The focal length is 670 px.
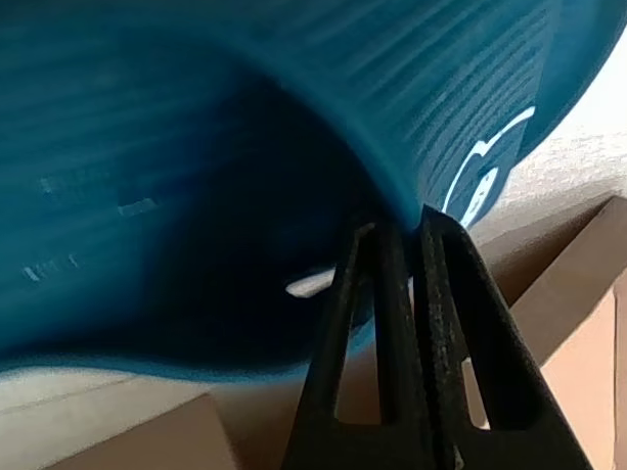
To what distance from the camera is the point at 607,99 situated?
1.244 feet

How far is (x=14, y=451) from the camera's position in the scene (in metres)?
0.332

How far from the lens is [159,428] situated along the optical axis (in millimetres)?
348

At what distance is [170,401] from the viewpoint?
0.355 metres
